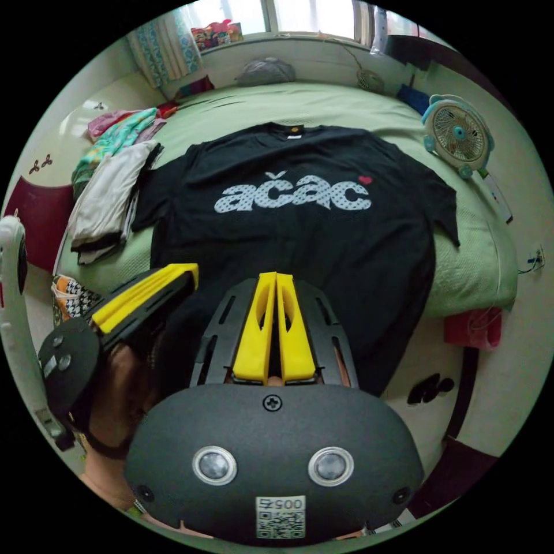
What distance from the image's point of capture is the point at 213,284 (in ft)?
0.76

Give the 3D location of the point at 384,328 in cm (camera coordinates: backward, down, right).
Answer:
(-19.7, 6.8, 15.1)

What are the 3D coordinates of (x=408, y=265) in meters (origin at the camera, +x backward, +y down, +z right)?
(-0.204, -0.024, 0.204)

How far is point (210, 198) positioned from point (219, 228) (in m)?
0.08

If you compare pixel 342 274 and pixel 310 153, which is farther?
pixel 310 153

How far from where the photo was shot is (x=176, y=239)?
0.26m

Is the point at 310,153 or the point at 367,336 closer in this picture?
the point at 367,336

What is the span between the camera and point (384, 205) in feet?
0.75

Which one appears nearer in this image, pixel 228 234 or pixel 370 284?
pixel 370 284

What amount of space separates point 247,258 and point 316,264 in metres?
0.10

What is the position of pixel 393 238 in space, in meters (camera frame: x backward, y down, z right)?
(-0.215, -0.068, 0.184)

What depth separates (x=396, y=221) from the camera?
0.719 feet

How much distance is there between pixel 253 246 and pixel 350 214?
6.48 inches

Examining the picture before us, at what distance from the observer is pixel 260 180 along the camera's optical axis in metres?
0.27

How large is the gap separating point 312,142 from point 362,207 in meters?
0.19

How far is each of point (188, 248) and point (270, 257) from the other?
14.7 centimetres

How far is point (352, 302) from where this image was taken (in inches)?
8.16

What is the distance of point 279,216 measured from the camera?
24.6 centimetres

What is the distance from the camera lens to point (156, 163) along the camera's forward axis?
1.099 feet

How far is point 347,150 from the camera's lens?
10.41 inches

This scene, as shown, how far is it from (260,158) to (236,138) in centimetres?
14.2
